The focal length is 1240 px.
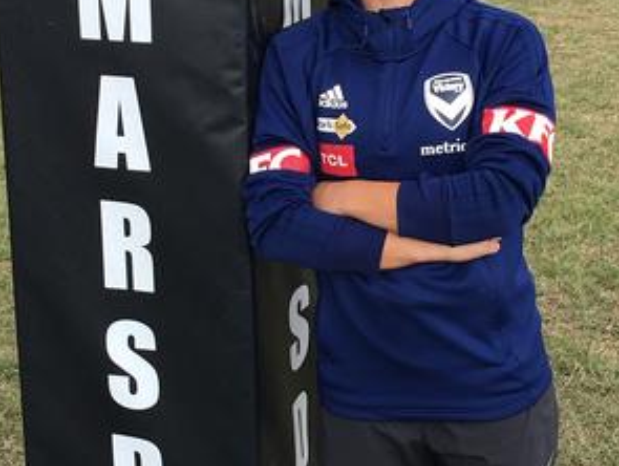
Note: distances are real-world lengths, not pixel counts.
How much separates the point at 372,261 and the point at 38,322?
679 millimetres

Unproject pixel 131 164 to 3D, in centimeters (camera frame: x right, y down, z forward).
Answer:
(-30, -11, 207)

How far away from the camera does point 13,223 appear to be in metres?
2.19

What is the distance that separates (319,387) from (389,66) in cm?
58

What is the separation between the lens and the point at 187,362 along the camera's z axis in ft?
7.11

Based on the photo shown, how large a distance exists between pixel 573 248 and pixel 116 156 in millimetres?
3069

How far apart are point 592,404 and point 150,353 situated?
193 cm

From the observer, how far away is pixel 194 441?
2.22 meters

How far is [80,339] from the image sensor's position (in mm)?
2224

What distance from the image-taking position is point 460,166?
1958 millimetres

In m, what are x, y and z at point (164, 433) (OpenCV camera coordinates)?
(-0.26, 0.36, 2.23)

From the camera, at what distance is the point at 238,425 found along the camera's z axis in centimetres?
218

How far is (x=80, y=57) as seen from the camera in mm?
2035

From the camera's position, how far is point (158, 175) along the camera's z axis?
2.07 meters

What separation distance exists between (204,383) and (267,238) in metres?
0.34

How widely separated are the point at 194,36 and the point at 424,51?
37 centimetres

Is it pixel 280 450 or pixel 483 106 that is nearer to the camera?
pixel 483 106

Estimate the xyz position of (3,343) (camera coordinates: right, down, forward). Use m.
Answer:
(-1.01, 0.36, 4.13)

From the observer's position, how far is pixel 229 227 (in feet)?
6.76
